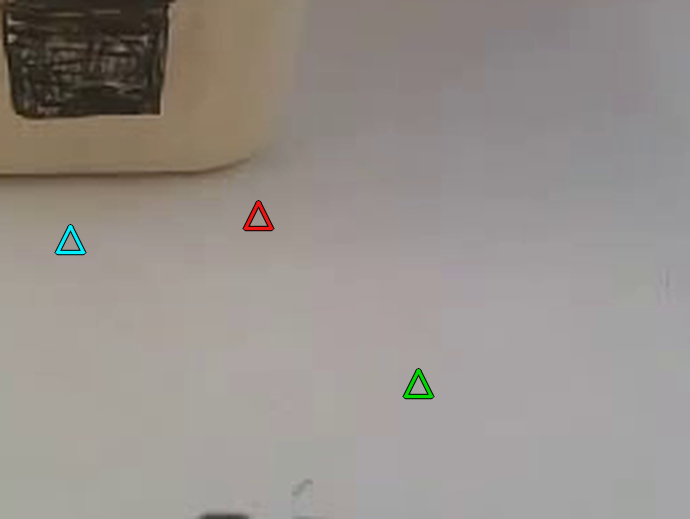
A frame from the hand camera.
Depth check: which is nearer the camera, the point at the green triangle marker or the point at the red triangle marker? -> the point at the green triangle marker
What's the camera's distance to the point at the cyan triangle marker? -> 449 mm
